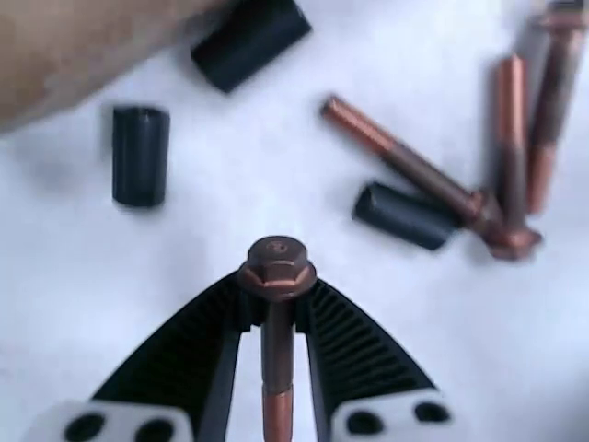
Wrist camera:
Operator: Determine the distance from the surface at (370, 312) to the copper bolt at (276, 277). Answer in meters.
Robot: roughly 0.086 meters
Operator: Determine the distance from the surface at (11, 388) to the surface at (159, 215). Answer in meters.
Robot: roughly 0.129 meters
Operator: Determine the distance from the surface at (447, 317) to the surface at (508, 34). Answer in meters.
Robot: roughly 0.119 meters
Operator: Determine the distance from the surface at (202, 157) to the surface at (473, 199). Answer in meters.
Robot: roughly 0.105 meters
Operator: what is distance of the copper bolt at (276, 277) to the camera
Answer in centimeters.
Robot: roughly 12.0 centimeters
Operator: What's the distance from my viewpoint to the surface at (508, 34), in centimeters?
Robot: roughly 14.4 centimeters
